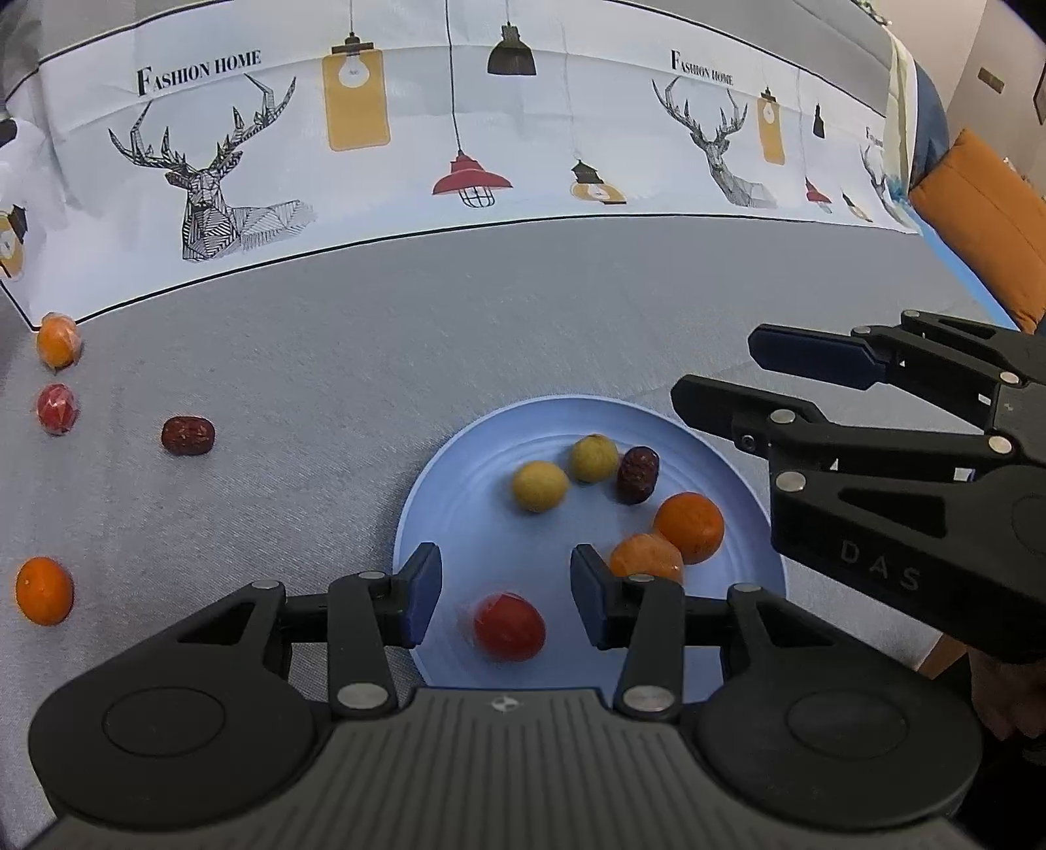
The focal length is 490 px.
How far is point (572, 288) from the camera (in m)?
0.371
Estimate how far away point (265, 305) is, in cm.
31.2
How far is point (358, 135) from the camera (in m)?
0.387
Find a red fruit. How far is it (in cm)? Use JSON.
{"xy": [508, 626], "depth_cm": 19.0}
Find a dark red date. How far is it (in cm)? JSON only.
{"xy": [638, 475], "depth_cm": 25.6}
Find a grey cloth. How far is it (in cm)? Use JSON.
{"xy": [458, 340], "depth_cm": 31.9}
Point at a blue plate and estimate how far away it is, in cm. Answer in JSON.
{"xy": [419, 524], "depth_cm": 22.0}
